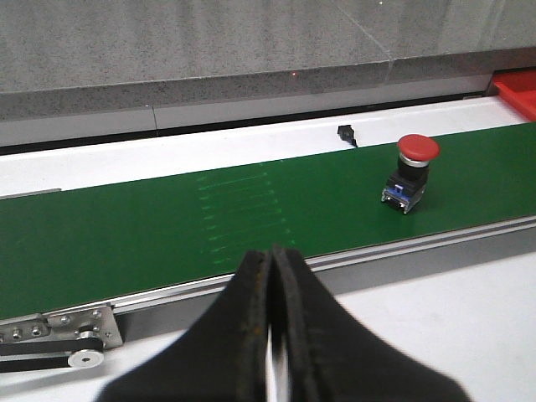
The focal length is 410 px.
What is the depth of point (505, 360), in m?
0.39
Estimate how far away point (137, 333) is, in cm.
39.9
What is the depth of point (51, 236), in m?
0.40
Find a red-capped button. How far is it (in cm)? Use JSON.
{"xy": [417, 146], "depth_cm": 38.7}
